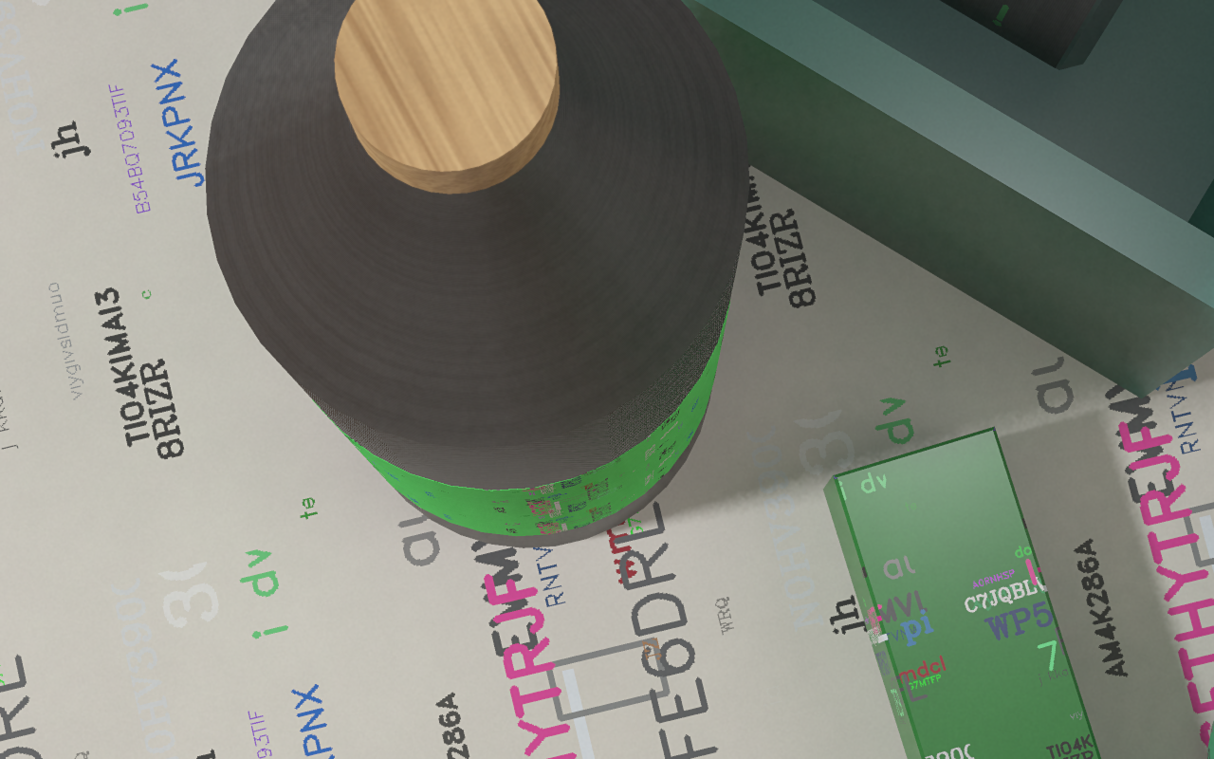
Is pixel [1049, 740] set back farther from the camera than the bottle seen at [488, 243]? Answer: Yes
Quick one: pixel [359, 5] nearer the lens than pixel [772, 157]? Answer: Yes
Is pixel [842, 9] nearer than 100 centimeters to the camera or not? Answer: Yes
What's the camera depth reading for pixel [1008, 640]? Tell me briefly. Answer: Around 65.8 centimeters.
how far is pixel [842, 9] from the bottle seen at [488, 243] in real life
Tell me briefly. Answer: My estimate is 30.3 centimeters.
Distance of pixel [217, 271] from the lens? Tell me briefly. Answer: About 70.8 centimeters from the camera.
